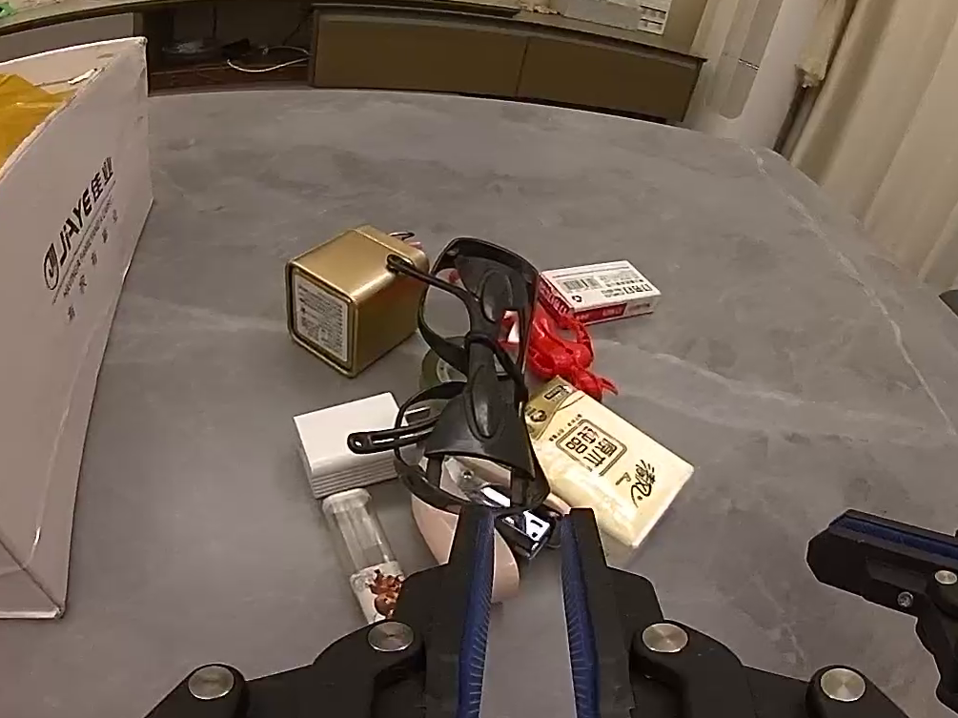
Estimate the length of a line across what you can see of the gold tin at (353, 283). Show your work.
Physical span ≈ 5.9 cm
Edge pixels: (328, 239), (391, 351)
Span in pixels = √((391 − 328)² + (351 − 239)²) = 129 px
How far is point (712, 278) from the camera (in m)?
0.40
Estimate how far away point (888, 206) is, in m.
1.47
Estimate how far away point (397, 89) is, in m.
1.33
